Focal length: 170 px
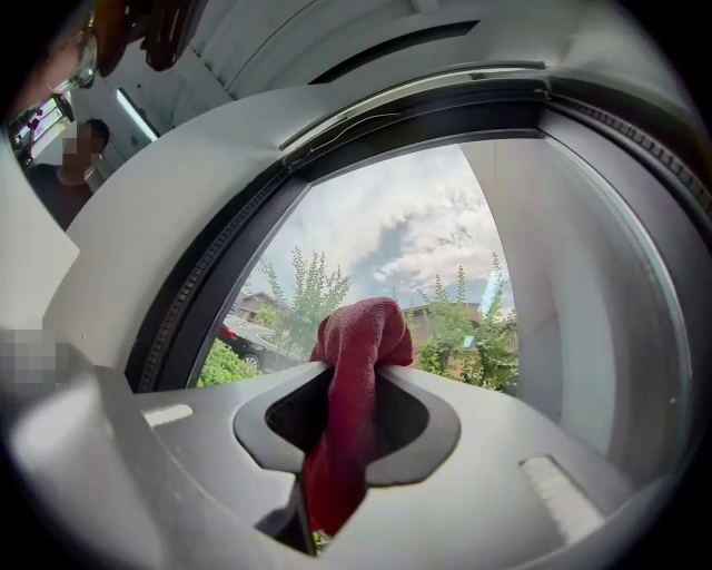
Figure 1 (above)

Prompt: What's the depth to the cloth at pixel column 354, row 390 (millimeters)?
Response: 75 mm.

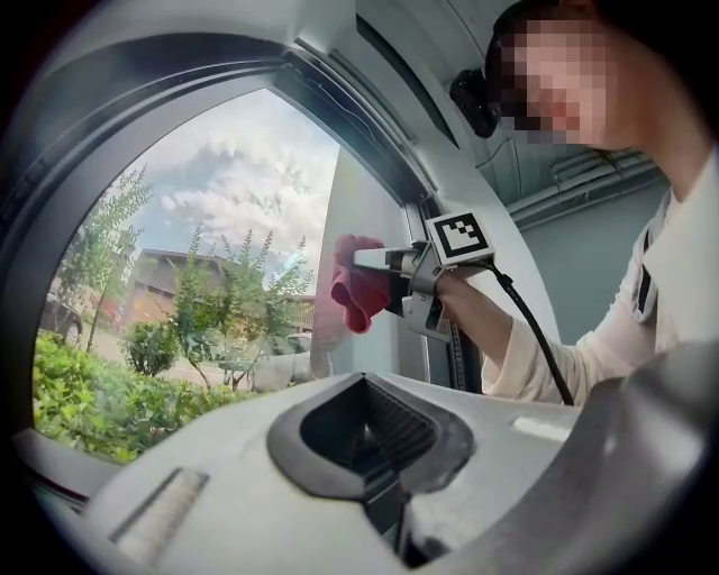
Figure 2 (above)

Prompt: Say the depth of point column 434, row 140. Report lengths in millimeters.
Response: 790 mm.

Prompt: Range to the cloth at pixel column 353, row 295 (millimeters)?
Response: 246 mm.

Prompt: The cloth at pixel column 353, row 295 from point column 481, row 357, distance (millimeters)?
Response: 419 mm.

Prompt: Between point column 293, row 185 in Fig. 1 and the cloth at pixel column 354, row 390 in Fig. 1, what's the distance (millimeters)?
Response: 556 mm.

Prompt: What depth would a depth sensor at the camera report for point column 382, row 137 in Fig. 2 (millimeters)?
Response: 438 mm.

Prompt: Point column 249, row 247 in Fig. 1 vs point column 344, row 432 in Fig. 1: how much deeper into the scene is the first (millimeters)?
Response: 292 mm.

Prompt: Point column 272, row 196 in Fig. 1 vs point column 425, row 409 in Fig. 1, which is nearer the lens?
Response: Point column 425, row 409 in Fig. 1.

